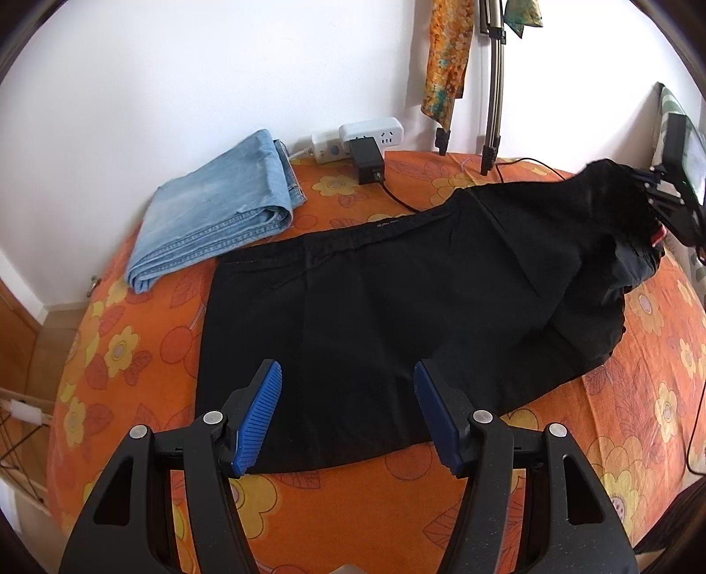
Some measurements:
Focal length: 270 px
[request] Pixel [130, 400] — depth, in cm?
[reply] 17.5 centimetres.
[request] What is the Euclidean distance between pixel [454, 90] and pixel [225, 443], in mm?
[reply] 459 millimetres.
